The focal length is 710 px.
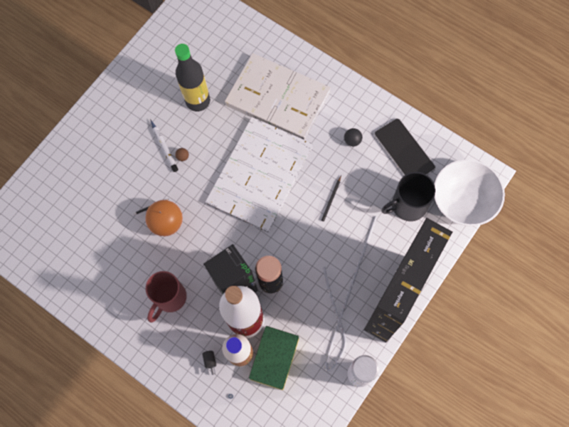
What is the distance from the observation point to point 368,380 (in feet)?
4.450

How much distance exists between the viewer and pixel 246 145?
5.360ft

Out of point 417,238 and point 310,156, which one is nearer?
point 417,238

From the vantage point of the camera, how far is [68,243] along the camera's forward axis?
5.221ft

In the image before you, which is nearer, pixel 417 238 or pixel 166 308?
pixel 417 238

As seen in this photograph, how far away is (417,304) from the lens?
153.1 centimetres

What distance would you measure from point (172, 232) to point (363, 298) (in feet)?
1.433

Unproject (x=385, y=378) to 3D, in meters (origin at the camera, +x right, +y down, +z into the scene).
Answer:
(0.330, 0.542, 2.335)

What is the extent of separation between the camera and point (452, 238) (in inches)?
61.91

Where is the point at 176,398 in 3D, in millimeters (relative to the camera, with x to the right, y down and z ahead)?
(-226, 385, 1486)

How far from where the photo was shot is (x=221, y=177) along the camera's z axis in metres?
1.612

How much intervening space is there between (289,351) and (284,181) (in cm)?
37.9

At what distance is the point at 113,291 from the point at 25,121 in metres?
1.338

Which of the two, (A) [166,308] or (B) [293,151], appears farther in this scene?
(B) [293,151]

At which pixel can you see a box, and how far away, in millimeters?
(230, 270), 1363 millimeters

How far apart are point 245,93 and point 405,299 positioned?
2.213 feet

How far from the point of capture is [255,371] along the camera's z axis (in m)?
1.466

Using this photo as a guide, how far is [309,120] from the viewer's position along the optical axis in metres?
1.642
